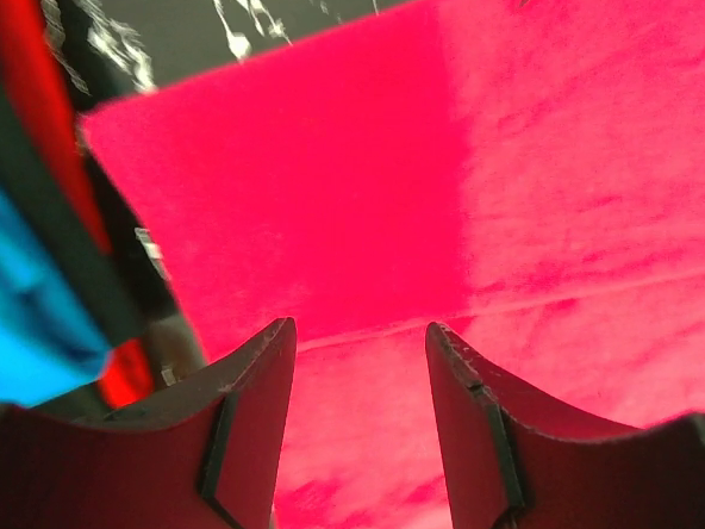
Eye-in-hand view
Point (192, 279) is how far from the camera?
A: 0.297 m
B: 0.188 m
B
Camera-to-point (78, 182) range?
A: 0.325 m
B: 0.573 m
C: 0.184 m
C
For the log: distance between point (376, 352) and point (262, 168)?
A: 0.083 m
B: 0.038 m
A
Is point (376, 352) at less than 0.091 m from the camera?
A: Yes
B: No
B
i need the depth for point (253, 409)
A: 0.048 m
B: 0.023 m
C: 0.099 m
C
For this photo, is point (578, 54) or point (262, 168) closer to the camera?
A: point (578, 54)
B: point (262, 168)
A
